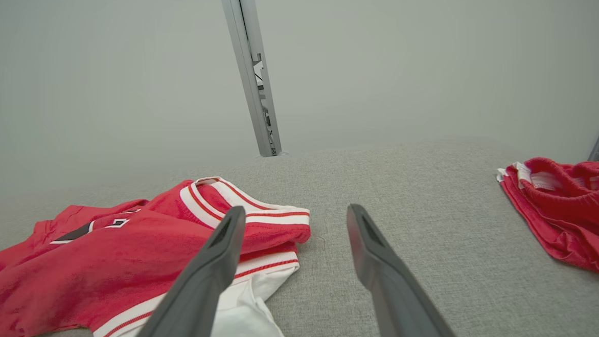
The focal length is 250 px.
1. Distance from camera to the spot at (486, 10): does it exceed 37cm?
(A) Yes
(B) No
A
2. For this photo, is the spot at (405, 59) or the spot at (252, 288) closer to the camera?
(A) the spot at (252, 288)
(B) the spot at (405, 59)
A
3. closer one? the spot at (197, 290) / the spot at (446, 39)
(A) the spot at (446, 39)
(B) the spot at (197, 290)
B
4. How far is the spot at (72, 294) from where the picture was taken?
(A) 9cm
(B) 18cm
B
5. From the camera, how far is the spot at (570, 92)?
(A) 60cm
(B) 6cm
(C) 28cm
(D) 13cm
A
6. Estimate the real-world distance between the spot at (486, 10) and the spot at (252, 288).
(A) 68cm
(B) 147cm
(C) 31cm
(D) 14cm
A
